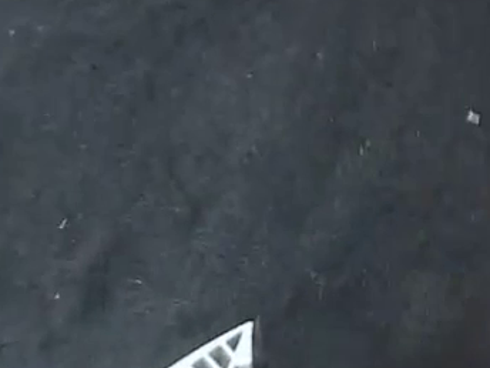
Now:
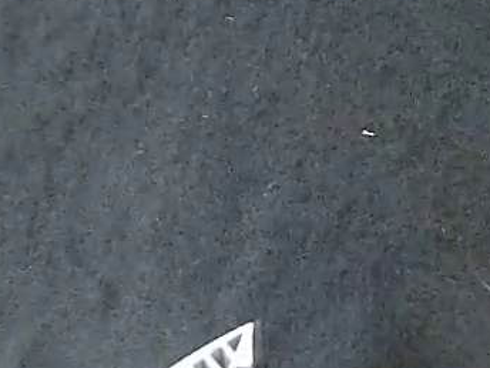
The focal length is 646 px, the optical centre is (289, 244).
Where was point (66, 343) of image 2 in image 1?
[148, 248]
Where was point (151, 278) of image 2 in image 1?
[240, 208]
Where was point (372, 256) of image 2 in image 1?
[450, 241]
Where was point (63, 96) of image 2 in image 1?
[186, 0]
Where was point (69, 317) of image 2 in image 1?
[155, 224]
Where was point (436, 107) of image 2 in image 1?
out of view
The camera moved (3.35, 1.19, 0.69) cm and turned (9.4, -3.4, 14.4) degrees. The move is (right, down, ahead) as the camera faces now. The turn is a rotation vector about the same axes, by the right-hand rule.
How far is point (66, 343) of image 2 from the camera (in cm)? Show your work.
Match in image 1: (148, 248)
Lens distortion: small
Without the rotation = (148, 248) rotated by (-9.4, 3.4, -14.4) degrees = (204, 384)
Shift in x = 204 - 66 = 138 px
Pixels from centre = 204 - 289 = -85 px
Depth = (focal length * move right - pixels from centre * move ahead) / shift = (646 * 3.35 - (-85) * 0.69) / 138 = (2164.1 - (-58.65)) / 138 = 2222.75 / 138 = 16.1 cm
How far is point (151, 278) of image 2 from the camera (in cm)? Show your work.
Match in image 1: (240, 208)
Lens distortion: small
Without the rotation = (240, 208) rotated by (-9.4, 3.4, -14.4) degrees = (284, 322)
Shift in x = 284 - 151 = 133 px
Pixels from centre = 284 - 289 = -5 px
Depth = (focal length * move right - pixels from centre * move ahead) / shift = (646 * 3.35 - (-5) * 0.69) / 133 = (2164.1 - (-3.45)) / 133 = 2167.55 / 133 = 16.3 cm
